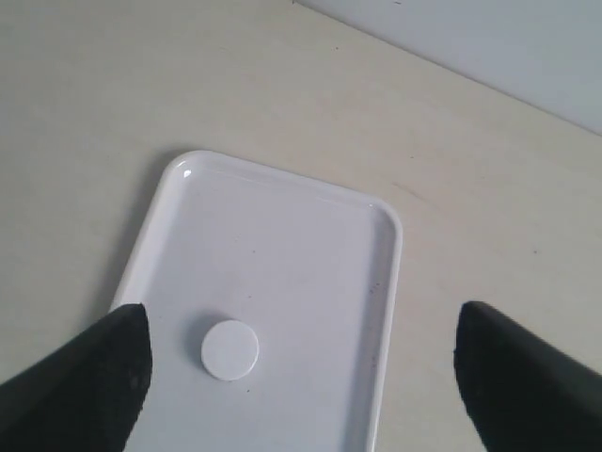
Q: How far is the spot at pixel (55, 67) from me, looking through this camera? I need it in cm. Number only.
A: 37.9
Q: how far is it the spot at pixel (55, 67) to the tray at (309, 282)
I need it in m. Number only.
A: 0.269
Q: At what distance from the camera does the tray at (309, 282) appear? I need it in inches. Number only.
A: 13.7
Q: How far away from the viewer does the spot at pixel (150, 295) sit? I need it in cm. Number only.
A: 32.8
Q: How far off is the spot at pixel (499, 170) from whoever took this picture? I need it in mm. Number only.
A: 413
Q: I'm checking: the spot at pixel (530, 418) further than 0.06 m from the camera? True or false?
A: true
